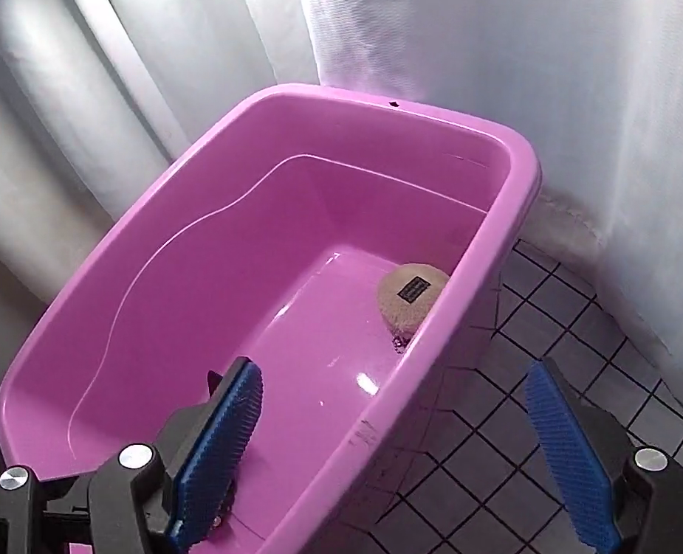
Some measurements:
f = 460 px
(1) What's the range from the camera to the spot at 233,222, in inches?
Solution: Depth: 15.1 in.
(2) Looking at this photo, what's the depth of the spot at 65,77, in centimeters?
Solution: I'd say 35.8 cm.
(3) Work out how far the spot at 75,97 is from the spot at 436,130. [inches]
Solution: Looks like 14.1 in.
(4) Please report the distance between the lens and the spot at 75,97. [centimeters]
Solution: Estimated at 37.6 cm.
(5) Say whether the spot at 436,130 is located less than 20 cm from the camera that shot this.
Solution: no
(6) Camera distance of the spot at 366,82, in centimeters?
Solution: The depth is 29.1 cm.
